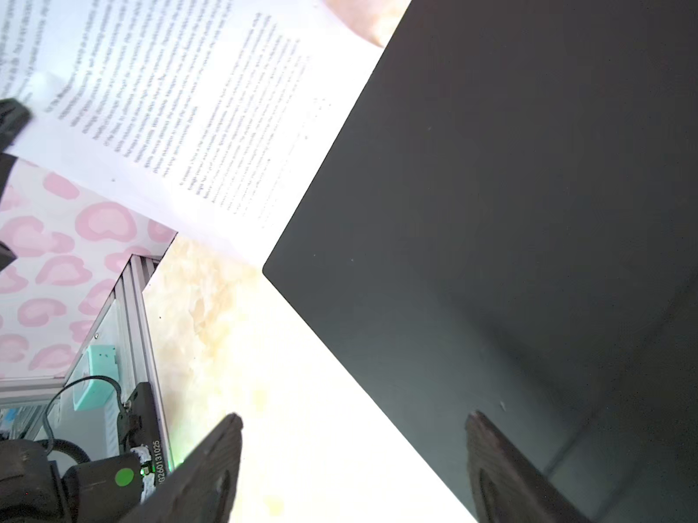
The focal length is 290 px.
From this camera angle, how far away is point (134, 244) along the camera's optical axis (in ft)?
1.577

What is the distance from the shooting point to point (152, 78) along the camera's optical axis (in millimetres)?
205

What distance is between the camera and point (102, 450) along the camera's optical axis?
0.371 m

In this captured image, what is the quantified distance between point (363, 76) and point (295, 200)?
0.393 ft

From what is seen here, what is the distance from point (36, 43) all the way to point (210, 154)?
0.105 m

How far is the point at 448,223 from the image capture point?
0.604ft

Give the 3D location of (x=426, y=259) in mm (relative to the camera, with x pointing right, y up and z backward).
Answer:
(50, 1, -187)

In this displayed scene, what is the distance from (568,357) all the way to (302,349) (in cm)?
17.1

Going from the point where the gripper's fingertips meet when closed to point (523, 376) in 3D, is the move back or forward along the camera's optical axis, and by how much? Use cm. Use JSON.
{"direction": "forward", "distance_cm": 5.0}

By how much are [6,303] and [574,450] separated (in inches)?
26.50

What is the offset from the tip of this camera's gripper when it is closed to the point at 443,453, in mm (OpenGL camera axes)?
(51, -46, -63)

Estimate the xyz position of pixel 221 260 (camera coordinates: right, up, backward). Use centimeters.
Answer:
(-14.3, 0.1, -33.0)

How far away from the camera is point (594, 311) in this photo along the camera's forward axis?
134 millimetres

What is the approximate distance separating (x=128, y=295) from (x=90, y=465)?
246 millimetres

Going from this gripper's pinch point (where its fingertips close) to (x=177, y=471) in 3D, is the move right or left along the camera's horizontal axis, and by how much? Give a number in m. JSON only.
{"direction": "left", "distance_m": 0.041}

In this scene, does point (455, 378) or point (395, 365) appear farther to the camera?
point (395, 365)

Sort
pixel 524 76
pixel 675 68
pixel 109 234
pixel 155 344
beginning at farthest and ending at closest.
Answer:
pixel 109 234
pixel 155 344
pixel 524 76
pixel 675 68

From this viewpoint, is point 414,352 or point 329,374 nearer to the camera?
point 414,352

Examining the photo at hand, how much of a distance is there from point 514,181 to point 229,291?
0.890 ft

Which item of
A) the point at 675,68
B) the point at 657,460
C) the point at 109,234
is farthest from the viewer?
the point at 109,234

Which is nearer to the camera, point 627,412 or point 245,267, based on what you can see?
point 627,412

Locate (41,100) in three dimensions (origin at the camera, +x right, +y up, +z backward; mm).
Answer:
(-192, 94, -185)

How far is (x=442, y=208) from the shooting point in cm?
18.9

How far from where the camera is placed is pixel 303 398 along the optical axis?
0.222 meters

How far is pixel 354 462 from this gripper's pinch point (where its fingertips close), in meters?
0.116

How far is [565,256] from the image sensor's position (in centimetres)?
14.5

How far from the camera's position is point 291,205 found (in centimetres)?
27.9
